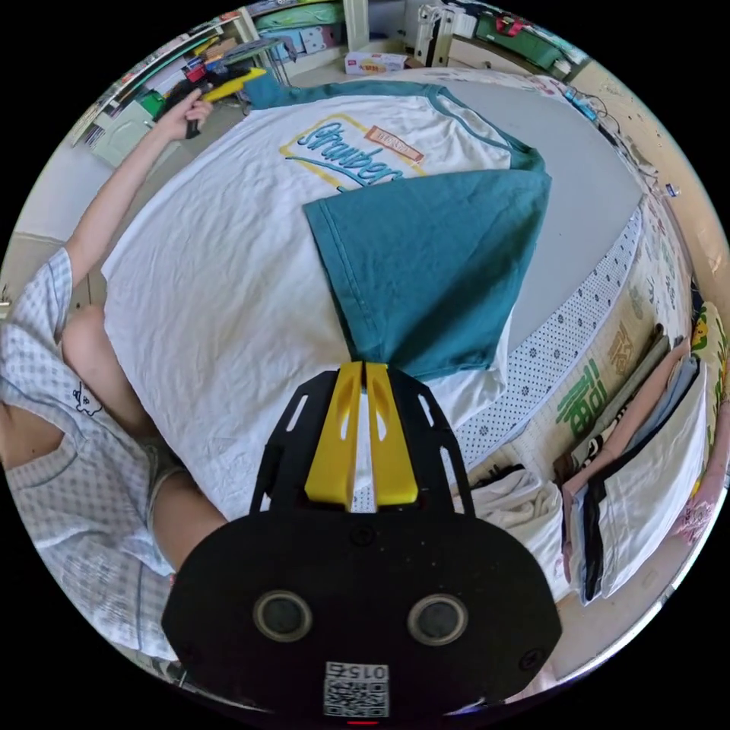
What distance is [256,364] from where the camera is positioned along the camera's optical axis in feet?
0.768

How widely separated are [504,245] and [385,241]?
164mm

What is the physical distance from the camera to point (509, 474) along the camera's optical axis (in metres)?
0.245

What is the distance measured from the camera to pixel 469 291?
9.03 inches

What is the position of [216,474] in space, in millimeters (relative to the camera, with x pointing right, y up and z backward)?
(-220, -150, -245)

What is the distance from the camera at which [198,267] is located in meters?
0.222

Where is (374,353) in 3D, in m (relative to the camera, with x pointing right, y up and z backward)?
(0.007, 0.019, -0.233)

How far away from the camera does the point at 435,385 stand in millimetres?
241

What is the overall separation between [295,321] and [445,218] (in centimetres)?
22.7

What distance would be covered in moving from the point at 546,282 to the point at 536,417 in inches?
7.94

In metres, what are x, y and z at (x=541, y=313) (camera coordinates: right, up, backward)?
(0.246, 0.081, -0.239)

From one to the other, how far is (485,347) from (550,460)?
254 mm

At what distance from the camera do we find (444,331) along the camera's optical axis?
0.760 feet

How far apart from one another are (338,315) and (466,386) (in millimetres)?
173

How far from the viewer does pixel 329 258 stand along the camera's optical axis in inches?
8.77

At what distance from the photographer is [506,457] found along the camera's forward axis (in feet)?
0.860

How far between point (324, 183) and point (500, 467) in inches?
18.39

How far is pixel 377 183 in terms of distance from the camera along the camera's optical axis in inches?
8.60
